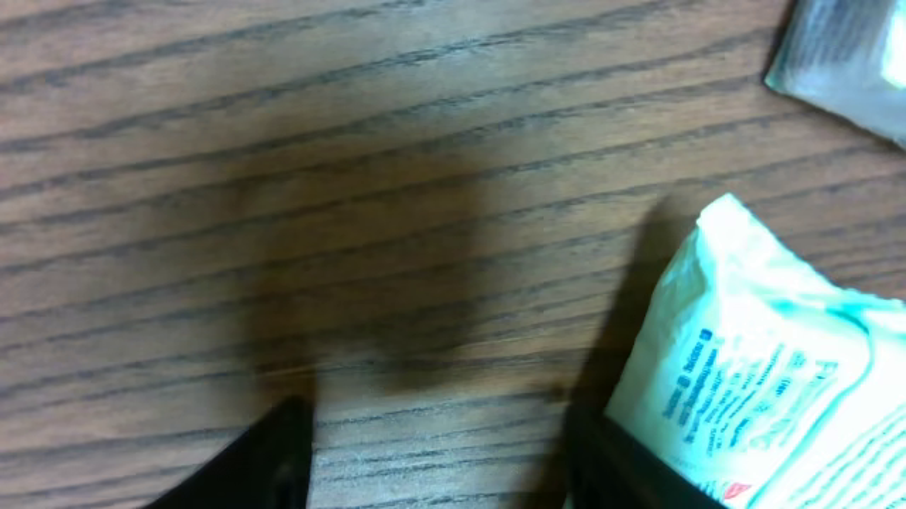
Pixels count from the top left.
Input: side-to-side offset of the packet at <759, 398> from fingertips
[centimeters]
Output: 5.1 right
